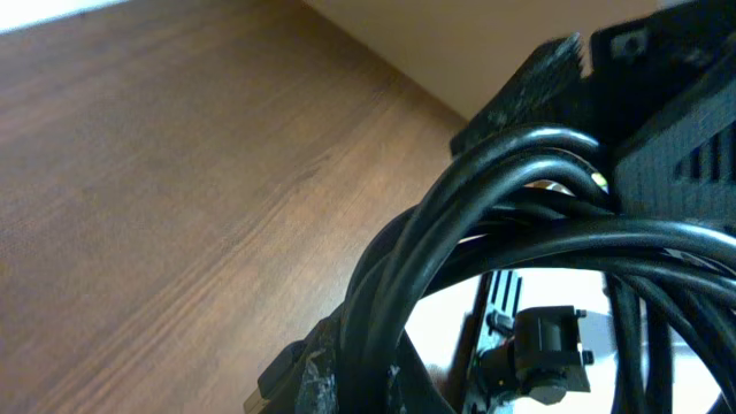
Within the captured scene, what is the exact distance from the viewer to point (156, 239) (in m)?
0.42

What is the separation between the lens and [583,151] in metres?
0.09

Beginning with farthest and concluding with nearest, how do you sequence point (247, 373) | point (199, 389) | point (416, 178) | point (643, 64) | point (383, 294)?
point (416, 178) → point (247, 373) → point (199, 389) → point (643, 64) → point (383, 294)

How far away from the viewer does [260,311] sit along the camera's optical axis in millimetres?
423

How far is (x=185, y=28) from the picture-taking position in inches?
24.82

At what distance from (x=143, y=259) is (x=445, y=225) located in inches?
16.54

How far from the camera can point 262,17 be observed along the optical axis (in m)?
0.74

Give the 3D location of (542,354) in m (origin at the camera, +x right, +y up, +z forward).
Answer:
(0.174, -0.148, 0.373)

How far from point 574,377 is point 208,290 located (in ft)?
1.28

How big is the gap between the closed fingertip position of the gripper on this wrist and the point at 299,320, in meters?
0.36

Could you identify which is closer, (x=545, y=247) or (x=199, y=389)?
(x=545, y=247)

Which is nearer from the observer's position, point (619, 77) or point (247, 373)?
point (619, 77)

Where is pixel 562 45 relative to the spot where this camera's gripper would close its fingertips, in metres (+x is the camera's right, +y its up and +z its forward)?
(0.086, 0.105, 0.067)

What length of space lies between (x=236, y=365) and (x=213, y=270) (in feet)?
0.35

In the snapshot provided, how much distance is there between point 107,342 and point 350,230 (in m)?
0.31

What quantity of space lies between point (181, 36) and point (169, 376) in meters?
0.53

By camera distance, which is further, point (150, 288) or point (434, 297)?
point (434, 297)

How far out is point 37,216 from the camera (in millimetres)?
378

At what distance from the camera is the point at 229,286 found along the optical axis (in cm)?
42.2

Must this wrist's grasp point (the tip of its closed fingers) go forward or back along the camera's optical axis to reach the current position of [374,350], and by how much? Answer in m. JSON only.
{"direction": "back", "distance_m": 0.024}

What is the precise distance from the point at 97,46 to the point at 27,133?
0.18 m

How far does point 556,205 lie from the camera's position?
0.273 ft

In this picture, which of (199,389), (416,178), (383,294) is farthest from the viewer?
(416,178)

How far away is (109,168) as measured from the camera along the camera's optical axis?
43.8 centimetres

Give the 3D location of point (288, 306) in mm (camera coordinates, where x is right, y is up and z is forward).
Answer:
(-95, -116, 440)

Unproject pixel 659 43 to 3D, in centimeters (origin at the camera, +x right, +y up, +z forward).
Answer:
(11.1, 6.3, 14.1)

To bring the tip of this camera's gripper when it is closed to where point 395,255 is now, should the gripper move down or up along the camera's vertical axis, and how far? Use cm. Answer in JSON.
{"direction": "up", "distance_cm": 2.4}
